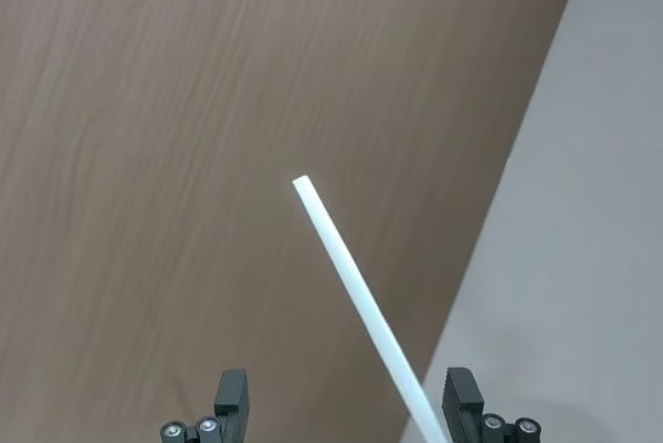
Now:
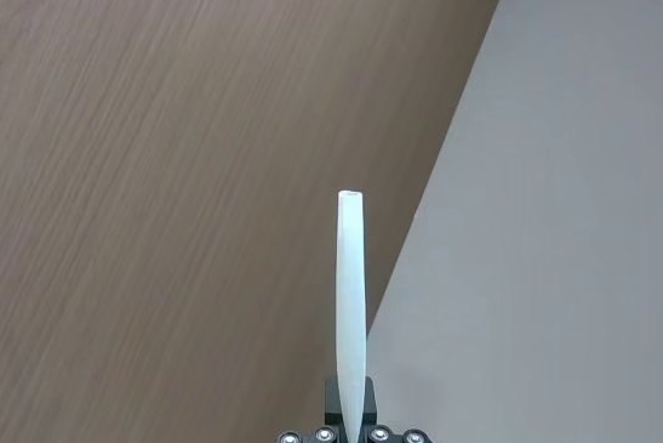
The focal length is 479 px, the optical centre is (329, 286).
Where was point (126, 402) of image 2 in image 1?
[234, 345]
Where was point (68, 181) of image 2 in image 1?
[174, 154]
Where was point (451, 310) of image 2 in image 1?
[545, 261]
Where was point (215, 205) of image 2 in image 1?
[300, 167]
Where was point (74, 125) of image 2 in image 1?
[176, 105]
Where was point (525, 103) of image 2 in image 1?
[629, 31]
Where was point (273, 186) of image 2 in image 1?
[354, 146]
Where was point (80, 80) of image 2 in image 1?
[178, 66]
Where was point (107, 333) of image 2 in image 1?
[214, 284]
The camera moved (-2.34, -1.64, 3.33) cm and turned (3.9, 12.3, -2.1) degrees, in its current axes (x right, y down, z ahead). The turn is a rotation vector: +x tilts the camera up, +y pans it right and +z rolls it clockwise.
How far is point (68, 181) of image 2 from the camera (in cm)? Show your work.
Same point in image 1: (174, 154)
Lens distortion: small
Corrected for the turn = (174, 154) rotated by (-3.9, -12.3, 2.1) degrees = (59, 169)
Parallax in y = 169 - 181 = -12 px
Pixels from centre = 169 - 286 = -117 px
Depth = (focal length * move down - pixels from centre * move ahead) / parallax = (479 * (-1.64) - (-117) * 3.33) / (-12) = (-785.56 - (-389.61)) / (-12) = -395.95 / (-12) = 33.0 cm
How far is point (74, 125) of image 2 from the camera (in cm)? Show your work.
Same point in image 1: (176, 105)
Lens distortion: small
Corrected for the turn = (176, 105) rotated by (-3.9, -12.3, 2.1) degrees = (65, 118)
Parallax in x = 65 - 74 = -9 px, too small to triangulate
Depth by eye ≈ 32.3 cm
